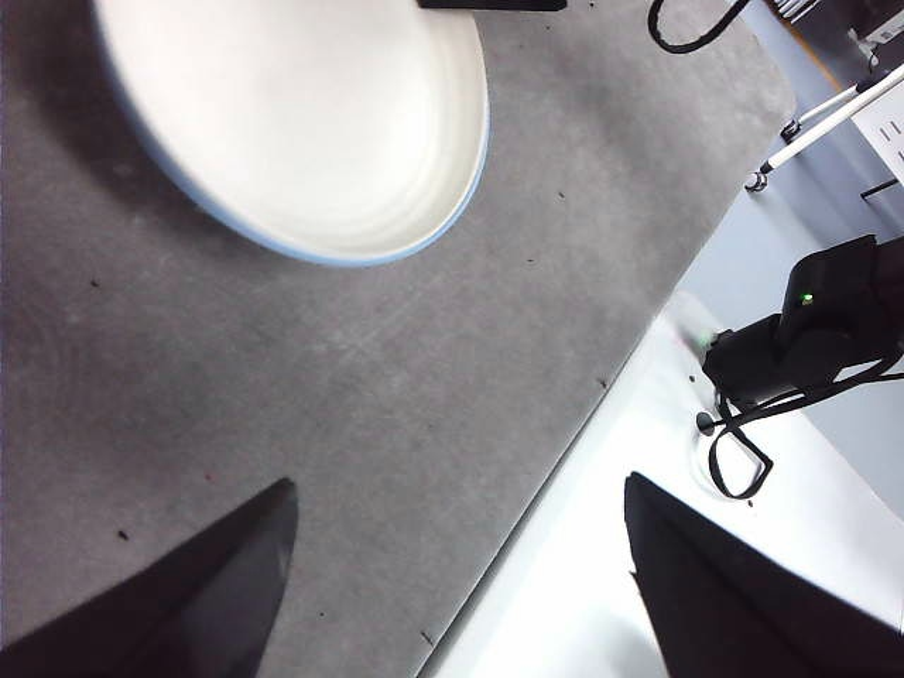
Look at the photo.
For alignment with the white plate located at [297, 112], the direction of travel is left.
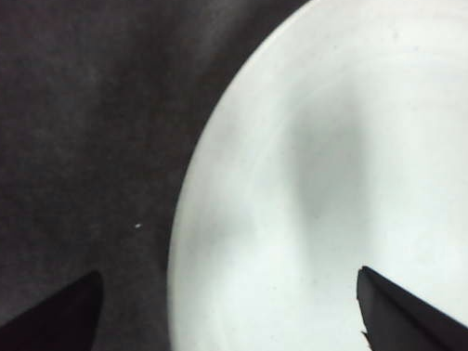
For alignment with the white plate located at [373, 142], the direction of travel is right.
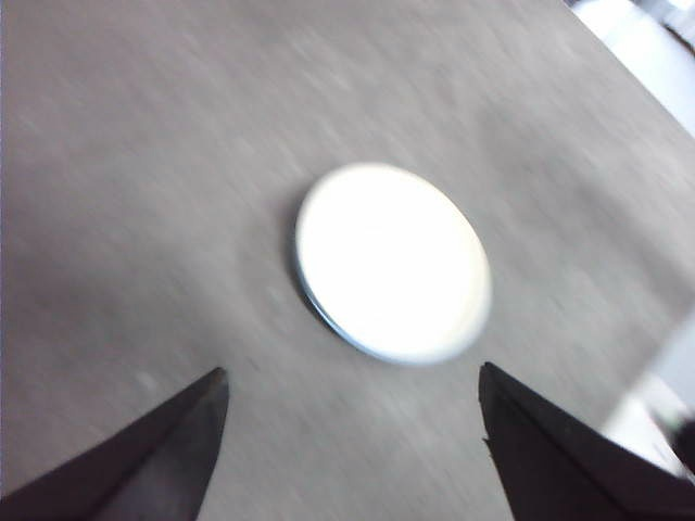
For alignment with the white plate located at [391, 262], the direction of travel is right.
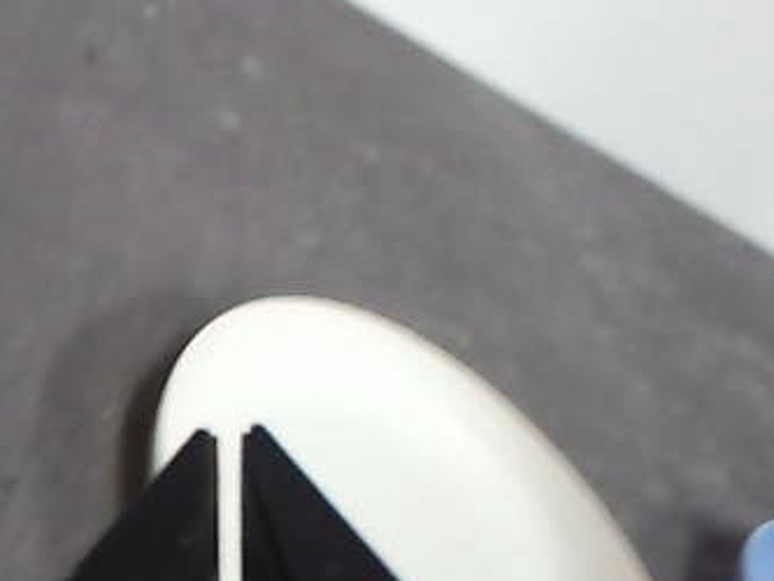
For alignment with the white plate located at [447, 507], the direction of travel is right.
